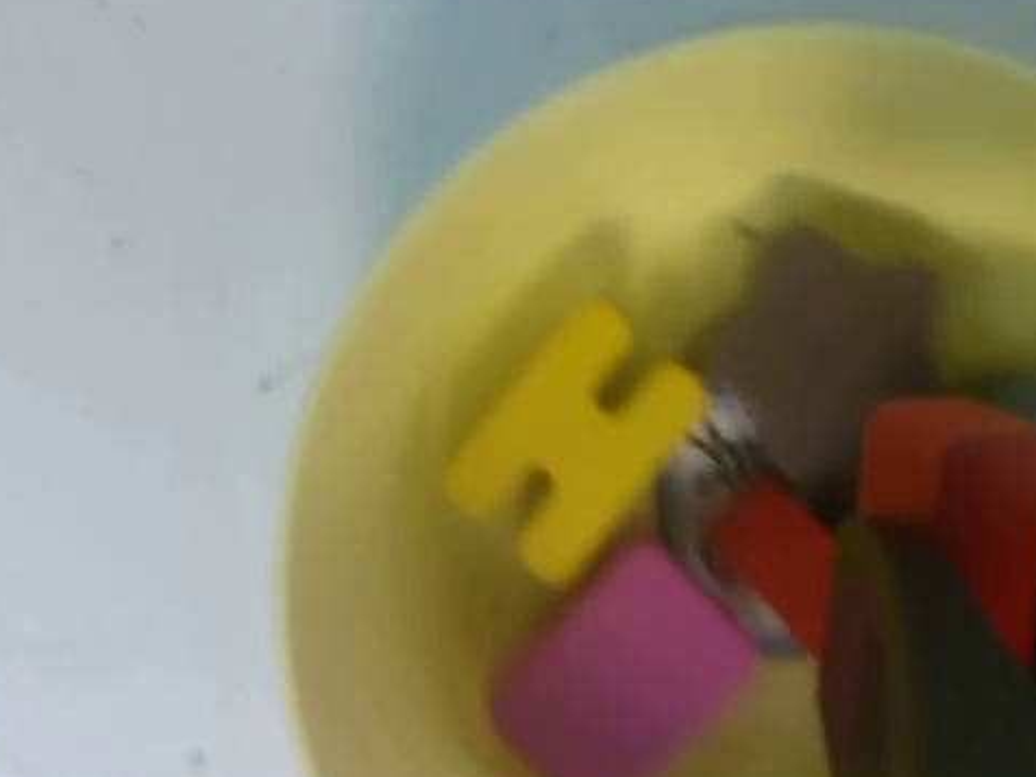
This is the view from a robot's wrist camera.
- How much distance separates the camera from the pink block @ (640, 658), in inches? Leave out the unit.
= 7.4
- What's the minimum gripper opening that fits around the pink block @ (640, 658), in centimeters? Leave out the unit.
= 3.4
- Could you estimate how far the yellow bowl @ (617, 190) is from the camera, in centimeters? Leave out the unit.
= 18.6
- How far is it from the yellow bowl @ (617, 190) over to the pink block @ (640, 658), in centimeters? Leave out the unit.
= 6.7
